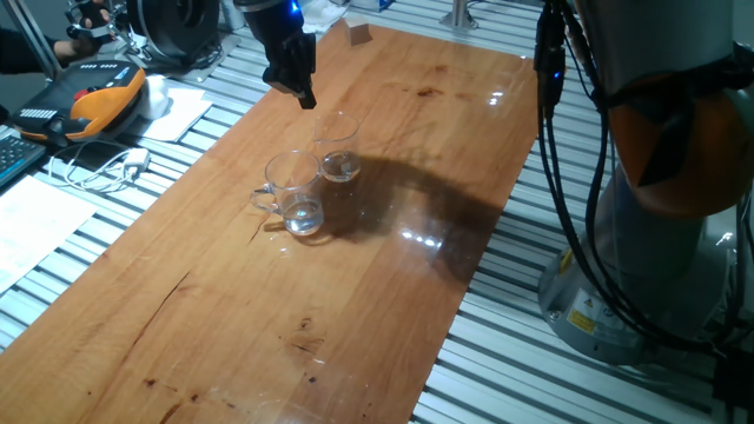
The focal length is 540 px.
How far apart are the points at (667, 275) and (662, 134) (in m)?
0.236
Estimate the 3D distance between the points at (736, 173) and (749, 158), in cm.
1.7
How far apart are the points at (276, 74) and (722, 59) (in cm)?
51.9
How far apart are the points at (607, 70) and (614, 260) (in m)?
0.263
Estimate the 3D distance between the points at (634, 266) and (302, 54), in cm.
52.8
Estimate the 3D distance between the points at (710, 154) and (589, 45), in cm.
14.8
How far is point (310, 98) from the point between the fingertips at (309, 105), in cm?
2.0
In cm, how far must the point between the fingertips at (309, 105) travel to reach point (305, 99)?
2.3
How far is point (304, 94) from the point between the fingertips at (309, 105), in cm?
2.9
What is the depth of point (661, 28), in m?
0.455
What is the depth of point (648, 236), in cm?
65.0
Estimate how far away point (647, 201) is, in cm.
51.7
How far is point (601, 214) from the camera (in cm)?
68.6
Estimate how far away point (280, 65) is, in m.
0.759
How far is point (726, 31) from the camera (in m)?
0.447
